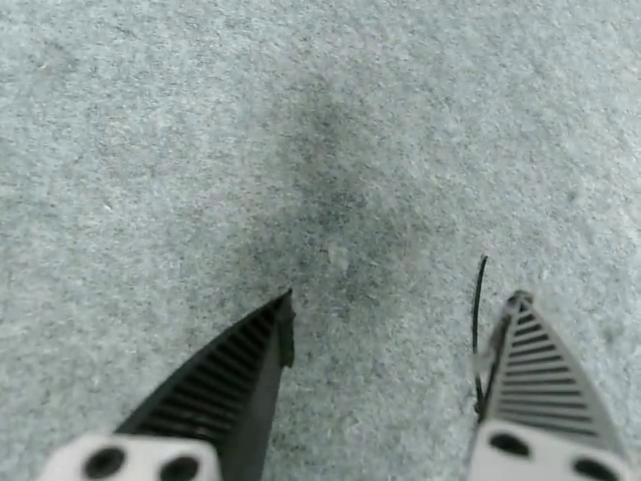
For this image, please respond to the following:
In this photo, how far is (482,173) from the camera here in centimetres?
25.1

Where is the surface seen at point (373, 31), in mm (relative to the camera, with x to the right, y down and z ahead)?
(33, -127, 275)

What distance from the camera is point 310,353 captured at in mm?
184

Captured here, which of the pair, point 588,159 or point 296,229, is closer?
point 296,229

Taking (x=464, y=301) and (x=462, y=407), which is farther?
(x=464, y=301)

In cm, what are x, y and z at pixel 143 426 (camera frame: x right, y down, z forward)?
(-3.1, 3.2, 7.9)

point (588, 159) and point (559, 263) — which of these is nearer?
point (559, 263)

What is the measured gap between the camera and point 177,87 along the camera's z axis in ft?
0.721

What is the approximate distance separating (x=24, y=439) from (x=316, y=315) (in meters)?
0.110

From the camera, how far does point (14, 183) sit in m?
0.180

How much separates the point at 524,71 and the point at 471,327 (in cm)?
18.7

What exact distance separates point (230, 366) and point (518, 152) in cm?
22.9

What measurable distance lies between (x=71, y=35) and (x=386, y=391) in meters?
0.218

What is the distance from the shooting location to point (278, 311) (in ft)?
0.398

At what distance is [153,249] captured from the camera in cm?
18.4

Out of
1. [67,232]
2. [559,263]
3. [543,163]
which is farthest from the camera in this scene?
[543,163]

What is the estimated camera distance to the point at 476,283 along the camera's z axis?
22.0 cm

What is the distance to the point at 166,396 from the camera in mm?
87

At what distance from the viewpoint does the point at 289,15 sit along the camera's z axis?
10.29 inches

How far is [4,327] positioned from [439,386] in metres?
0.168

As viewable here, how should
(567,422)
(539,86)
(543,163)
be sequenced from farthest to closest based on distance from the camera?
(539,86) → (543,163) → (567,422)

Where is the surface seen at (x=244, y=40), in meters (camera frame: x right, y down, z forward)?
(-0.040, -0.108, 0.244)

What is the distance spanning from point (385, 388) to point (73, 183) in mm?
153
